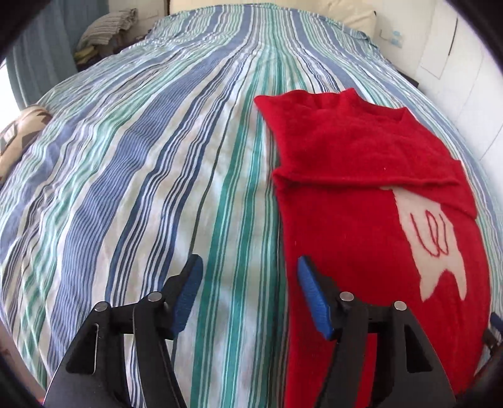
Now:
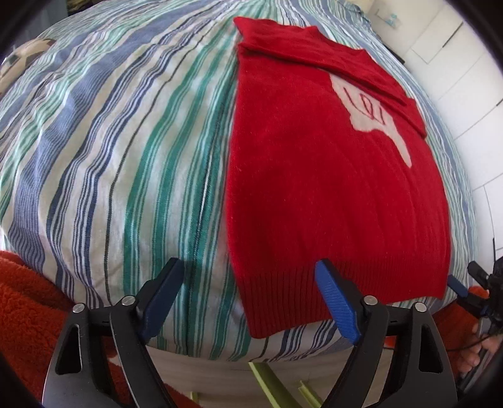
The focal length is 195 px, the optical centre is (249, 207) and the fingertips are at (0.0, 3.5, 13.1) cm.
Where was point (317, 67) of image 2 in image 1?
[379, 188]
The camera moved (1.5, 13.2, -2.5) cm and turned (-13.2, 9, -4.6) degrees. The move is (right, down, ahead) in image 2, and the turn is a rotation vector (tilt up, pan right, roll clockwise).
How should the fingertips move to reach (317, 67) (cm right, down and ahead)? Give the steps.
In image 1: (379, 188)
Lens distortion: too large to triangulate
Estimated depth ~ 19.3 cm
Right of the camera ~ 8.8 cm
Down from the camera ~ -18.2 cm
From the fingertips = (right, down, depth) - fingertips = (8.8, -18.2, 19.3) - (0.0, 3.5, 13.1) = (8.8, -21.7, 6.2) cm
Is that point where the fingertips would close? no
